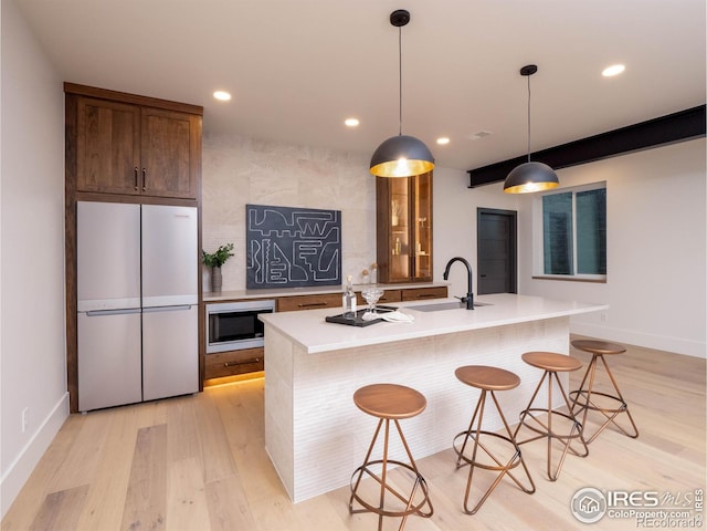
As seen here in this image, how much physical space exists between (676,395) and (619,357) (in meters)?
1.17

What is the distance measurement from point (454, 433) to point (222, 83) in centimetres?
317

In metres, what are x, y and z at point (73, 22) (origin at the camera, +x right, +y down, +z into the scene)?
(-1.69, -1.47, 2.10)

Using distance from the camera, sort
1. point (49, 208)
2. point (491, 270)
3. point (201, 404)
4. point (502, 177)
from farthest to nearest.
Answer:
point (491, 270), point (502, 177), point (201, 404), point (49, 208)

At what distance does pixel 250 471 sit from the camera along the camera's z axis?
6.63 ft

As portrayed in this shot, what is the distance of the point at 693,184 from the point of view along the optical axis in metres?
4.16

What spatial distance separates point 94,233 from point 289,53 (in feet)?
6.76

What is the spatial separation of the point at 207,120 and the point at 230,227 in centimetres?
114

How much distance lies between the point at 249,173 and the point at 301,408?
3.09 m

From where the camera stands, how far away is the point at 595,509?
1746mm

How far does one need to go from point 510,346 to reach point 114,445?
9.33 feet

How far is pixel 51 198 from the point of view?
244 centimetres

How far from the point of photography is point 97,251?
2.78m

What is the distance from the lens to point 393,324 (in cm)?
190

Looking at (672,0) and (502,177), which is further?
(502,177)

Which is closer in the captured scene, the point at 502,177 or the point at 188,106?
the point at 188,106

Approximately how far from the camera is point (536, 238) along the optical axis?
20.1 ft

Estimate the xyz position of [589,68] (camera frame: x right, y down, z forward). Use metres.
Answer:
(1.78, -1.49, 2.62)

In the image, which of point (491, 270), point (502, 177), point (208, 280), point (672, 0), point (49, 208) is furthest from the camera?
point (491, 270)

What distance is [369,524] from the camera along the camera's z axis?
1619 millimetres

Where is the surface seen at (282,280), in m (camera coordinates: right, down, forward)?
(-0.87, 0.18, 4.26)

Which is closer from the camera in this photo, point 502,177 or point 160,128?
point 160,128

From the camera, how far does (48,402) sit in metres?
2.34
